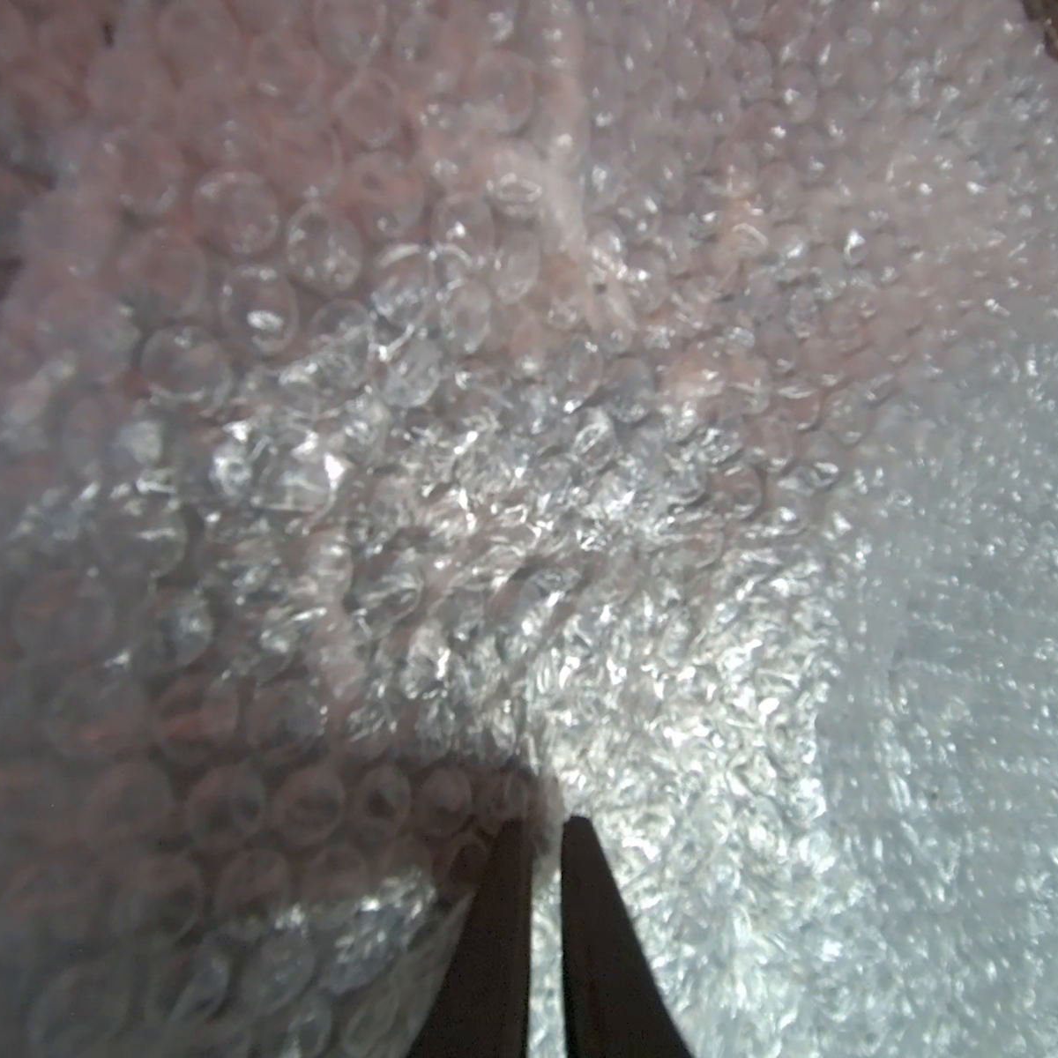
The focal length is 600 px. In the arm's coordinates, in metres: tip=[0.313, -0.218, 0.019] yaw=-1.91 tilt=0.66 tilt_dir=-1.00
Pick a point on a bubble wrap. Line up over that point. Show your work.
Bubble wrap: at (389, 428)
Where the gripper would land: (534, 839)
Gap right in the image ≈ -0.024 m
Gap up in the image ≈ 0.063 m
Image right, in the arm's axes = (cos(yaw), sin(yaw)) = (cos(-1.91), sin(-1.91)) = (-0.333, -0.943)
Image up, in the arm's axes = (-sin(yaw), cos(yaw)) = (0.943, -0.333)
Move = gap right * image right + gap up * image up = -0.024 * (-0.333, -0.943) + 0.063 * (0.943, -0.333) = (0.067, 0.002) m
Goal = tip + move = (0.313, -0.218) + (0.067, 0.002) = (0.380, -0.216) m
Distance to move = sqrt(0.067^2 + 0.002^2) = 0.067 m
Already lined up (within 0.02 m)? 0.067 >= 0.02, so no
